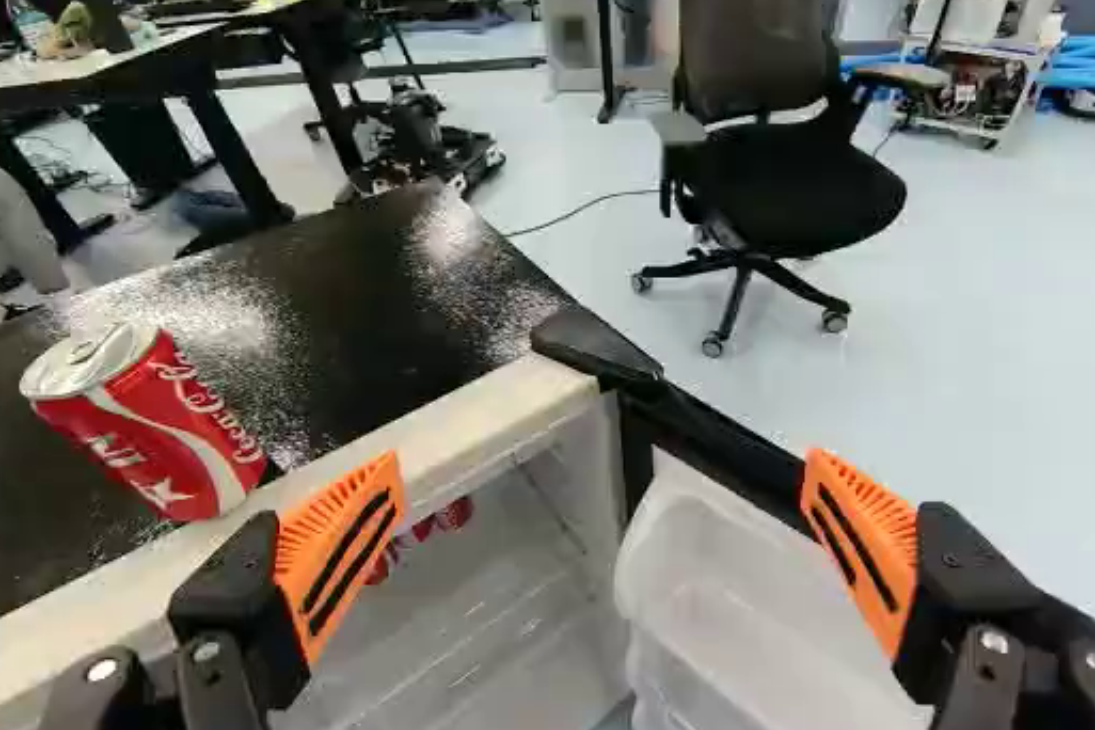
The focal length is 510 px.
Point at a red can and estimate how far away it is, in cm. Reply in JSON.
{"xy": [120, 391], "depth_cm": 21.6}
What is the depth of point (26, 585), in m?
0.25
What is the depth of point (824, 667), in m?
0.31
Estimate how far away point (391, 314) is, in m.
0.40
